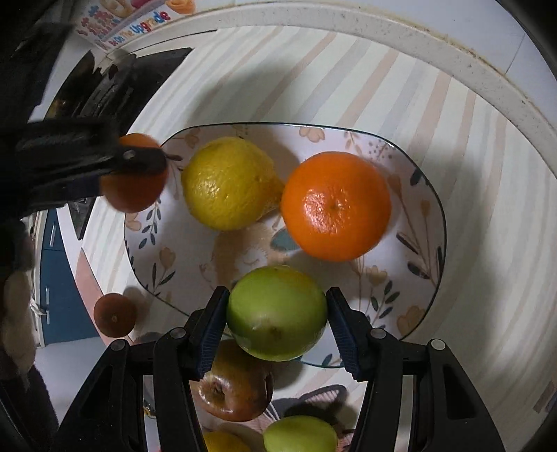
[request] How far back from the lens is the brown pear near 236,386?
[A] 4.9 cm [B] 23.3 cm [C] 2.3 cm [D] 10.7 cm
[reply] [D] 10.7 cm
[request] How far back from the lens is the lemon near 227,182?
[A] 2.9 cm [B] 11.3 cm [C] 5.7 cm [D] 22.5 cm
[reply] [B] 11.3 cm
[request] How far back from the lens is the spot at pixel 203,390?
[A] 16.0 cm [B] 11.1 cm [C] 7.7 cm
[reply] [B] 11.1 cm
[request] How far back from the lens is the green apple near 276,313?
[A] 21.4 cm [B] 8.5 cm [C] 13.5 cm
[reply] [B] 8.5 cm
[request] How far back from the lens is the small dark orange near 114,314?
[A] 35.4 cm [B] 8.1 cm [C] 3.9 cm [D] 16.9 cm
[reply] [D] 16.9 cm
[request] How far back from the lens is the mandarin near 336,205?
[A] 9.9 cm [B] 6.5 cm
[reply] [A] 9.9 cm
